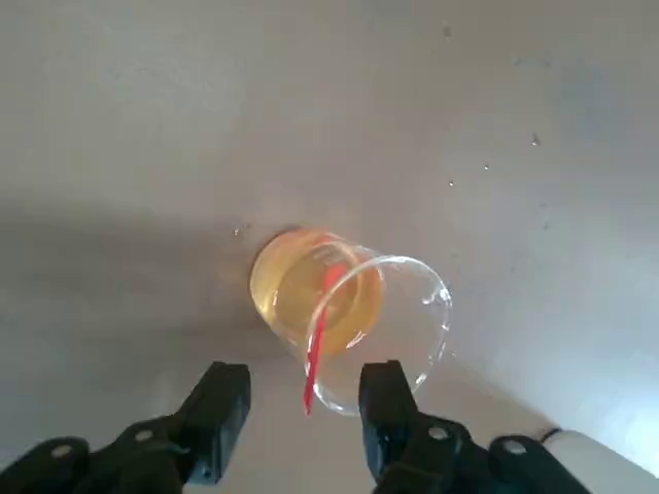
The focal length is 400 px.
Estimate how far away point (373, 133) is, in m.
0.259
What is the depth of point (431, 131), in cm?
28.0
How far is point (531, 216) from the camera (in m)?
0.347
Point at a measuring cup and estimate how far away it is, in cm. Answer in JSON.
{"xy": [350, 315], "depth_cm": 25.3}
